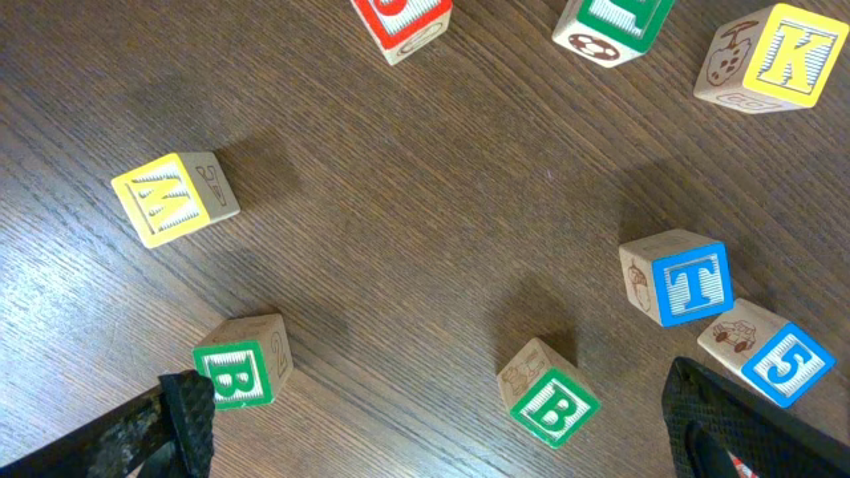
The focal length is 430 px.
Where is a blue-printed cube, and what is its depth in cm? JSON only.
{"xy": [678, 274], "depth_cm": 17.5}
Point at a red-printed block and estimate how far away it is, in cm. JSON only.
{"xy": [405, 21], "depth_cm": 15.6}
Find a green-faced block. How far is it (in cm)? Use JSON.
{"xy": [547, 396], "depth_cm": 18.7}
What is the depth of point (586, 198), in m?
0.20
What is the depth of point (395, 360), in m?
0.22
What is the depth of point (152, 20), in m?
0.18
